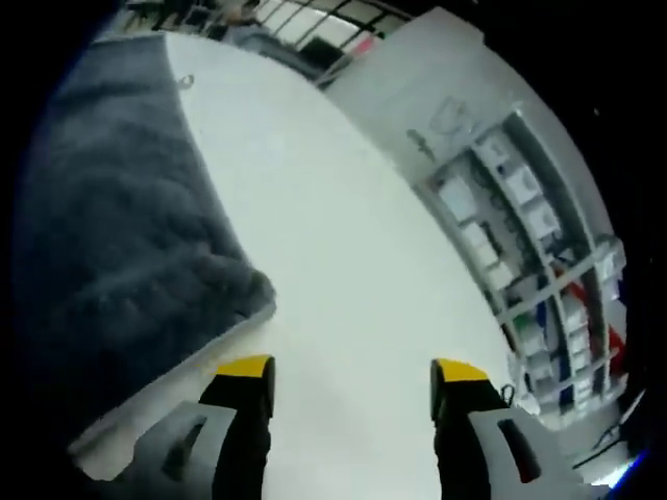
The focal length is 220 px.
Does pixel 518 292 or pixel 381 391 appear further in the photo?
pixel 518 292

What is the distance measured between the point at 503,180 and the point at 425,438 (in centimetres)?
181.6

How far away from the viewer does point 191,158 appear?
5.73 inches

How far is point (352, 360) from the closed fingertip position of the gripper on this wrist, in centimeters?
4.9

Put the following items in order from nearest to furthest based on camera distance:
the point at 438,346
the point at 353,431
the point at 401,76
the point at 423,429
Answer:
the point at 353,431 < the point at 423,429 < the point at 438,346 < the point at 401,76

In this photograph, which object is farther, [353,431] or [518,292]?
[518,292]

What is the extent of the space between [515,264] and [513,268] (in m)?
0.147

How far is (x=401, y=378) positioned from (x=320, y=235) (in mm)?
168

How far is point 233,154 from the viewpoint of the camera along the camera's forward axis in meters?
0.194

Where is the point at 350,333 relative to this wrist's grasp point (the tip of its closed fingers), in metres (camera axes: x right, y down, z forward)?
(-0.009, 0.009, 0.055)

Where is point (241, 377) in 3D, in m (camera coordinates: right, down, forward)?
(-0.046, 0.051, 0.077)

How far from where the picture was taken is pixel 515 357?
0.605 m

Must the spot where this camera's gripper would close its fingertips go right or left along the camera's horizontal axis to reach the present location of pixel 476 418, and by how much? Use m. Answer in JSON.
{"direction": "right", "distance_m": 0.035}

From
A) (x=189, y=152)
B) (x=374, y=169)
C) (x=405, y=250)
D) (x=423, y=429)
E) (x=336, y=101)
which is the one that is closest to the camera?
(x=189, y=152)

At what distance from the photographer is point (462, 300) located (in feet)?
1.560

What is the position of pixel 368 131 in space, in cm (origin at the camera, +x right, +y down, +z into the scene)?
(23.2, -149.9, 226.9)

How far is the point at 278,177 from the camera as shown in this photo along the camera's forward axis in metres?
0.230

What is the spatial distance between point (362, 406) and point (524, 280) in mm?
2697

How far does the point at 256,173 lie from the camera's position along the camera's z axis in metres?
0.205

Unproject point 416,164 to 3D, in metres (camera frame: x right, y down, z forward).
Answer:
(0.750, -1.060, 2.204)

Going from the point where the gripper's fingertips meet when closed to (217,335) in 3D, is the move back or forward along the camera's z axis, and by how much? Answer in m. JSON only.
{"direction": "back", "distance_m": 0.035}

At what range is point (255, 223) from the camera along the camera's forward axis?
0.568 ft

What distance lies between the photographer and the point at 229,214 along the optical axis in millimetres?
157

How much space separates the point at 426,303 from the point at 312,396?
246 mm

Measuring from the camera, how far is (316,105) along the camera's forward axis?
0.550m

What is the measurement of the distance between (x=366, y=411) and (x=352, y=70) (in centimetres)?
302.4

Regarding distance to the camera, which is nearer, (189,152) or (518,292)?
(189,152)
